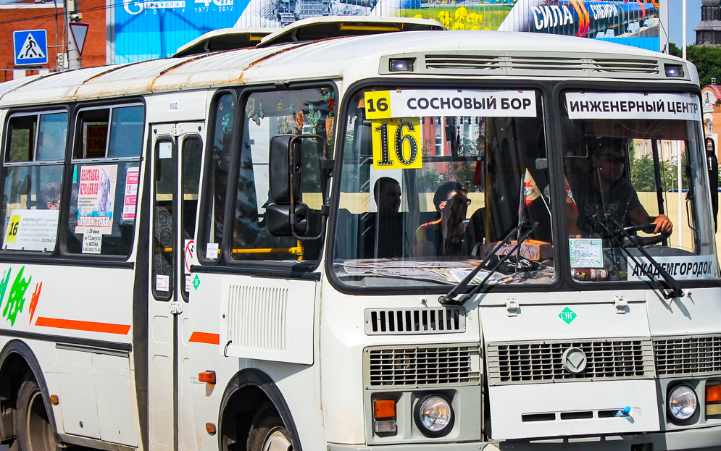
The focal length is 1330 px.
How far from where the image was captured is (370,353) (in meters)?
6.27

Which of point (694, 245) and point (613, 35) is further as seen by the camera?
point (613, 35)

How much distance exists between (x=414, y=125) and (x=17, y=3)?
244 ft

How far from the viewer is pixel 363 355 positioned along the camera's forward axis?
20.5ft

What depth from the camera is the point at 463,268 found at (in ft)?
21.5

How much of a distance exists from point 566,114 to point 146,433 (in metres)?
3.31

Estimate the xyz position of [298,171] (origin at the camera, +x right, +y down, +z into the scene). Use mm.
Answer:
(-301, -262, 6434)

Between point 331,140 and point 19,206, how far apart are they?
3857 millimetres

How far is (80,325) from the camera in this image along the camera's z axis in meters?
8.76

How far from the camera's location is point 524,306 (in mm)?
6538

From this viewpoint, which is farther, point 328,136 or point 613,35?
point 613,35

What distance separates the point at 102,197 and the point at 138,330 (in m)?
1.05

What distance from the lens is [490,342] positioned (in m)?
6.42

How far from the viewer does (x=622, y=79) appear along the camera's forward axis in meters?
7.02

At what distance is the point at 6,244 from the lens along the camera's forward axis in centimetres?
974

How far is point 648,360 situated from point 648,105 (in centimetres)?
138

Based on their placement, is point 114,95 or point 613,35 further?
point 613,35

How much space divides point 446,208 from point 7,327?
427 cm

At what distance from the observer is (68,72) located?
33.6 feet

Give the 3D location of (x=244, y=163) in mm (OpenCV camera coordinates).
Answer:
(-639, -340, 7361)

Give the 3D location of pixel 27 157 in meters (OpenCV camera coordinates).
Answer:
(-2.40, -0.49, 9.66)

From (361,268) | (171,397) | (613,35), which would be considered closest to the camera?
(361,268)

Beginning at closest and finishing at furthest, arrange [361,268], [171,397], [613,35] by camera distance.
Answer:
[361,268]
[171,397]
[613,35]
